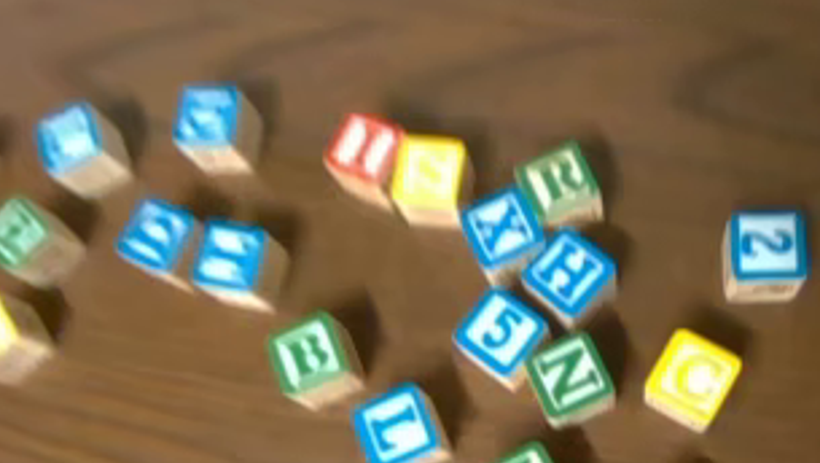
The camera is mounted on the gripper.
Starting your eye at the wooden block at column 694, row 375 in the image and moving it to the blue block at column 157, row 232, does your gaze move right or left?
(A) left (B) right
A
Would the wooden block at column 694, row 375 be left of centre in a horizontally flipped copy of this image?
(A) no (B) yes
B
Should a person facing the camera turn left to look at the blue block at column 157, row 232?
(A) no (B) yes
A
